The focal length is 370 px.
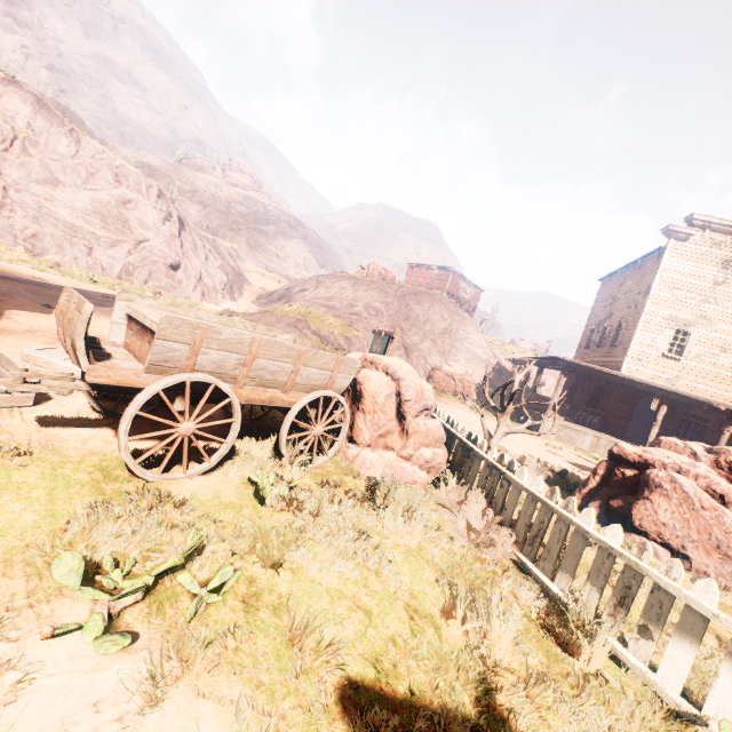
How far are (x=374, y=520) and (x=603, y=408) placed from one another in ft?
67.4

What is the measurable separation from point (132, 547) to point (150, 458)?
158 cm

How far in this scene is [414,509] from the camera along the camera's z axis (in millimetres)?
4297

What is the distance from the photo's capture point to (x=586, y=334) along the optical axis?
86.5 feet

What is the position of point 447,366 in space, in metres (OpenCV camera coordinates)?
(5.36, 0.04, 23.98)

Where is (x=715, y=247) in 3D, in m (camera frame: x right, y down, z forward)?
(17.69, -5.99, 18.53)

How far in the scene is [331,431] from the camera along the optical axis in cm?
557

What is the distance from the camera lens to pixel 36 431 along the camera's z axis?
3.81 m

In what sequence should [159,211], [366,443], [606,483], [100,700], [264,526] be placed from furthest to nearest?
1. [159,211]
2. [606,483]
3. [366,443]
4. [264,526]
5. [100,700]

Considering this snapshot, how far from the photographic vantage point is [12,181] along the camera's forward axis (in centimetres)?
2397

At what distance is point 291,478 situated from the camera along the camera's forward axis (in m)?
4.55

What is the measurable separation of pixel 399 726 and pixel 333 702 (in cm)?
39

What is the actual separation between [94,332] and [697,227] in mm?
26237

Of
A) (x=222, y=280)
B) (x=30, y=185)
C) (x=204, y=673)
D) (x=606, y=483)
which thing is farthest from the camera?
(x=222, y=280)

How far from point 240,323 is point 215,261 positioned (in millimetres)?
36869

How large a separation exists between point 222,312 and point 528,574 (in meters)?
30.3

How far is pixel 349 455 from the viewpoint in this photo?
5.46 metres

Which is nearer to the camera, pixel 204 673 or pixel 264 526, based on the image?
pixel 204 673

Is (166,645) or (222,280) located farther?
(222,280)

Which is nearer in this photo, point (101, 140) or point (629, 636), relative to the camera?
point (629, 636)

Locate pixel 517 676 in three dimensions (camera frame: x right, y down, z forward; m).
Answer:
(1.09, 2.23, 2.62)

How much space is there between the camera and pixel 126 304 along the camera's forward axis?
438 cm

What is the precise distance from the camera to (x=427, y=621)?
2867 mm
